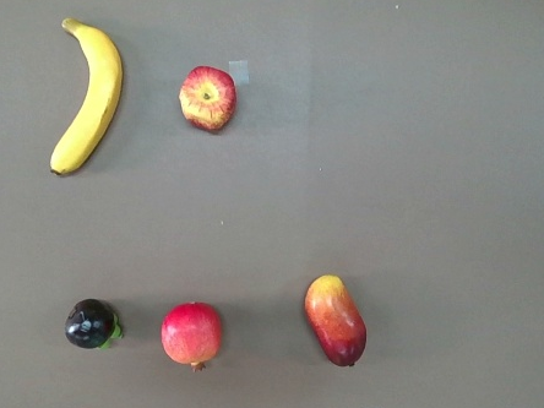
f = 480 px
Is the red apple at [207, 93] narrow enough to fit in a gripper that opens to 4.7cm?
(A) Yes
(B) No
(B)
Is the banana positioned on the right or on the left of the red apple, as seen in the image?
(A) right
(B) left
(B)
